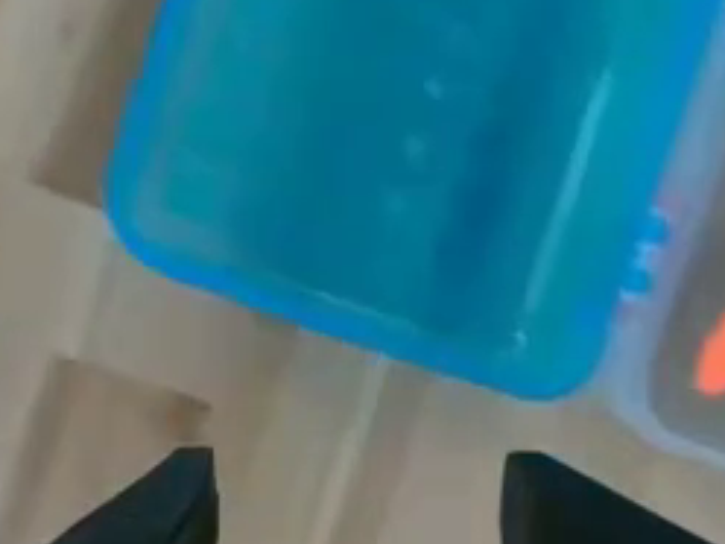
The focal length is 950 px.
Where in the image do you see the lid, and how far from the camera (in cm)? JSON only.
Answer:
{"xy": [431, 92], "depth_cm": 27.8}

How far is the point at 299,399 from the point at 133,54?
4.17 inches

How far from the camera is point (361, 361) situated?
27.3cm

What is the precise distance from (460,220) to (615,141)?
0.054m

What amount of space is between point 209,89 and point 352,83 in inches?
1.60

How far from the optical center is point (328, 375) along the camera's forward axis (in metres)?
0.270

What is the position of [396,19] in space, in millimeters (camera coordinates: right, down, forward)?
(9, -72, 277)

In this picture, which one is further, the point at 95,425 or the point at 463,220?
the point at 463,220

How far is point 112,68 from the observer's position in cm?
25.7

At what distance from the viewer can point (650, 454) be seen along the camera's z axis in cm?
29.5

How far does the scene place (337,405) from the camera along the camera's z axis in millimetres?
271

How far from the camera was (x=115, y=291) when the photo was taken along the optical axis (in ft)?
0.838

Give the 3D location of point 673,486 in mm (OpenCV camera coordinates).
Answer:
(96, 67, 297)

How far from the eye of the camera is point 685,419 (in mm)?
298

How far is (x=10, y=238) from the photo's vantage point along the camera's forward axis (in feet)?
0.816

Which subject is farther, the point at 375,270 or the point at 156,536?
the point at 375,270

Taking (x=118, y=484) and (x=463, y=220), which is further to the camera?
(x=463, y=220)

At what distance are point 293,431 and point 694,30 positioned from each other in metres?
0.171
